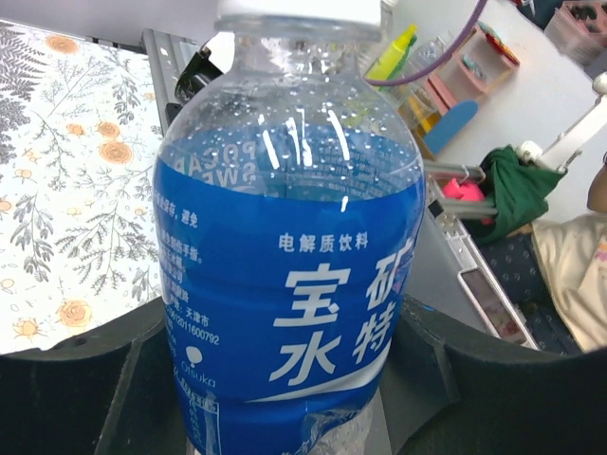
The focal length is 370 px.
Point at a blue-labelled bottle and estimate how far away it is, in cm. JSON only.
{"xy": [289, 187], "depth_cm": 6.1}
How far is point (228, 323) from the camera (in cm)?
6.8
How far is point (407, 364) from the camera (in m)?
0.093
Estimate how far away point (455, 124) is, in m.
2.130
